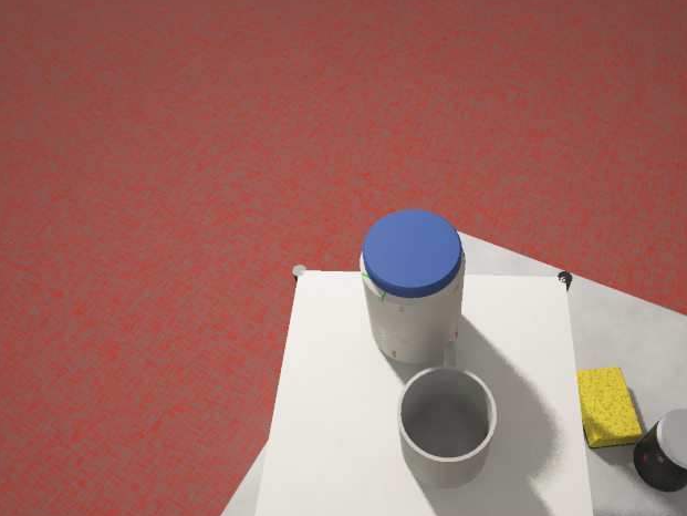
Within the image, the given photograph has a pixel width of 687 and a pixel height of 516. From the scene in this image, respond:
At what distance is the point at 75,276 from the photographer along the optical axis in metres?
2.28

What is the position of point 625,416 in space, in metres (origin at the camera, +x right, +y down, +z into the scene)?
(0.376, 0.212, 0.770)

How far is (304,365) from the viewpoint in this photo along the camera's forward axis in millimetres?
587

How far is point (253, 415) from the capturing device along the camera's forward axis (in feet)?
6.18

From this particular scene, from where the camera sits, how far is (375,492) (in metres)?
0.51

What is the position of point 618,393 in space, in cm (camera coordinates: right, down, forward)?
(37.6, 18.5, 78.8)

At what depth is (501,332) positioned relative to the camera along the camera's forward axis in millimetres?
580

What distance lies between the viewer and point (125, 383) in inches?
78.93

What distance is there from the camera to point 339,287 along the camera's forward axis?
24.95 inches

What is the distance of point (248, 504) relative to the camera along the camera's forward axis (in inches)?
31.92

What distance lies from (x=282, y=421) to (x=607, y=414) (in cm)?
46.7

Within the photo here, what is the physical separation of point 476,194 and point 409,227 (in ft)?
6.08

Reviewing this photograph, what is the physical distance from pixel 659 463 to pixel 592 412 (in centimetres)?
10.4

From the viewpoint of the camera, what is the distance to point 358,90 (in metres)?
2.70

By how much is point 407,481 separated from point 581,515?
5.74 inches

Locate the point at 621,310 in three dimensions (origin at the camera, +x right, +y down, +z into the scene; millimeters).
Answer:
(433, 82, 900)

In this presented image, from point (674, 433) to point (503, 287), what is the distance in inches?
11.72
